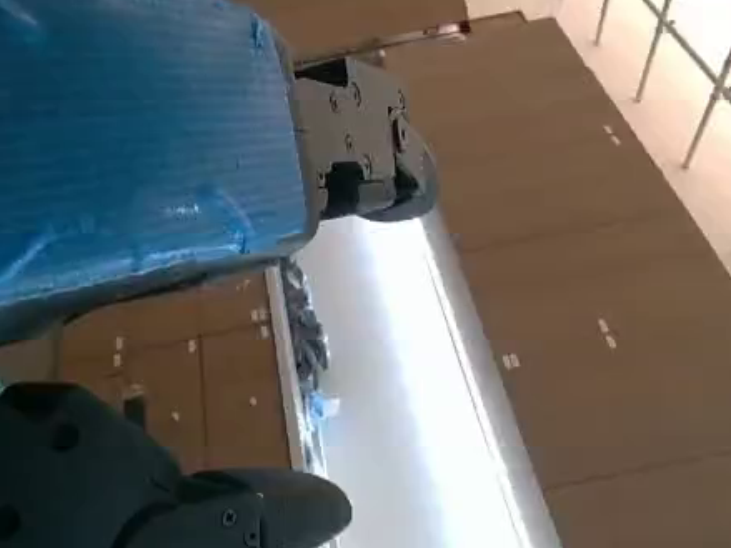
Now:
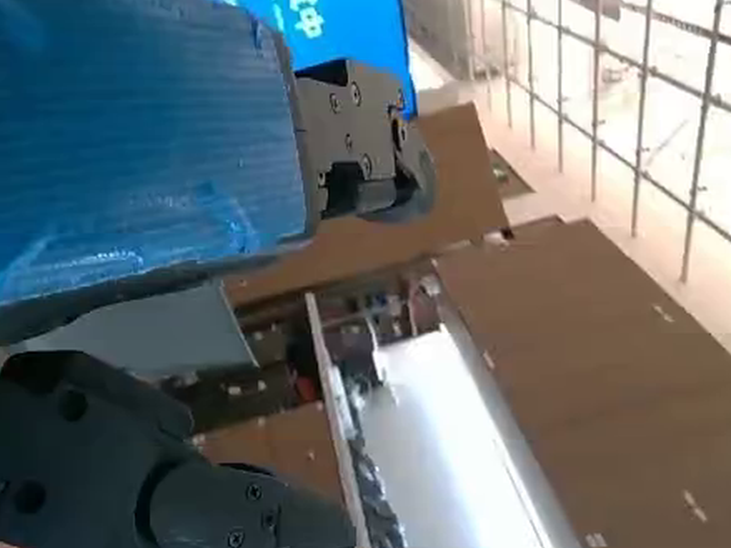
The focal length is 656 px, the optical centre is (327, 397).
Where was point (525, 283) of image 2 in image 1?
[477, 86]
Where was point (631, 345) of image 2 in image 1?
[575, 166]
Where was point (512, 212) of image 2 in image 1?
[472, 4]
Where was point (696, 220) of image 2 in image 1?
[664, 31]
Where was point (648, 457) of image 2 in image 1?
[572, 282]
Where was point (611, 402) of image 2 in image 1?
[546, 224]
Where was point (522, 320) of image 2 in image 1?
[468, 128]
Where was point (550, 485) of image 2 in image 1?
[474, 304]
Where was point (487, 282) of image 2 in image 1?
[437, 80]
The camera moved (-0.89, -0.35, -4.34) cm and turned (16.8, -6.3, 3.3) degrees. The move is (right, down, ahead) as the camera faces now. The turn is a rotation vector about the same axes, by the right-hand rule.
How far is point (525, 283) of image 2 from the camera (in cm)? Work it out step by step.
In image 1: (477, 86)
Lens distortion: small
Corrected for the turn = (477, 86) rotated by (-16.8, 6.3, -3.3) degrees = (526, 284)
Parallax in x = 526 − 525 = 1 px, too small to triangulate
Depth by eye ≈ 323.4 cm
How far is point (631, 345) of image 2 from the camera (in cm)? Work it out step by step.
In image 1: (575, 166)
Lens distortion: small
Corrected for the turn = (575, 166) rotated by (-16.8, 6.3, -3.3) degrees = (635, 346)
Parallax in x = 635 − 631 = 4 px, too small to triangulate
Depth by eye ≈ 273.6 cm
